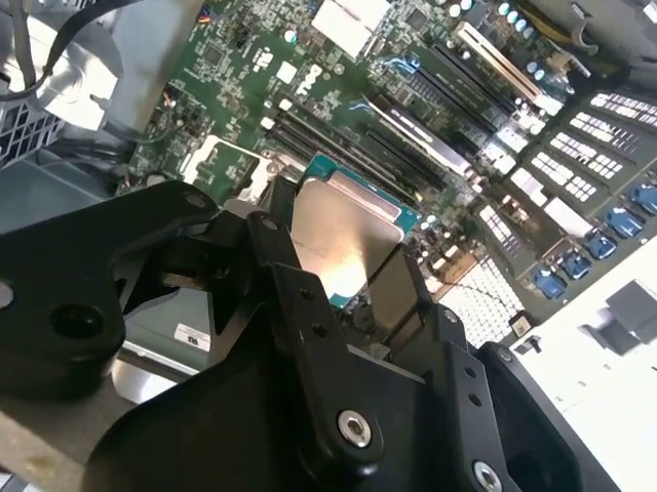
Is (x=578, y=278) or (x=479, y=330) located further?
(x=479, y=330)

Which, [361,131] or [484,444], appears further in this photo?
[361,131]

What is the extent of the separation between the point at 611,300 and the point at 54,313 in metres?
0.432

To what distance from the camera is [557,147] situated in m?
0.332

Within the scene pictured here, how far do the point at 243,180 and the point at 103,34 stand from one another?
14.9cm

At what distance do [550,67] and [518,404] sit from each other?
0.315 metres

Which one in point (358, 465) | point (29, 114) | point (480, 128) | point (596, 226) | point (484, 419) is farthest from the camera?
point (480, 128)

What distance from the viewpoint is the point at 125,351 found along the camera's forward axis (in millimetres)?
273

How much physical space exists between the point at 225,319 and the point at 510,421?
0.075 meters

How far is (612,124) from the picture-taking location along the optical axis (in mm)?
294

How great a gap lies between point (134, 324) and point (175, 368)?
1.73 inches

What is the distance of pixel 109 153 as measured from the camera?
369mm

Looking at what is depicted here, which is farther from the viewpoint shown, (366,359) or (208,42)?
(208,42)

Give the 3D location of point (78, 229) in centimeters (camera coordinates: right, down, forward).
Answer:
(-4.8, -0.3, 7.7)

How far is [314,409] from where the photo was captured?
0.204 feet

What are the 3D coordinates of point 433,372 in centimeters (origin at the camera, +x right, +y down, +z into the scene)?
(2.4, 2.9, 9.3)

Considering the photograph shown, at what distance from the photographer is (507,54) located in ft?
1.033

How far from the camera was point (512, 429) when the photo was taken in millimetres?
97

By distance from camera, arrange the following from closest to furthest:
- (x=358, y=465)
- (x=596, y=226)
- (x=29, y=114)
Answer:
(x=358, y=465) < (x=596, y=226) < (x=29, y=114)

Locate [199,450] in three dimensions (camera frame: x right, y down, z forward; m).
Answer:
(-0.018, 0.029, 0.057)

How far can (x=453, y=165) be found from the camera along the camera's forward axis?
292 millimetres

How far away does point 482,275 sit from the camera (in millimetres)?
361

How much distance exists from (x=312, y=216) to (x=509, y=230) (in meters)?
0.244
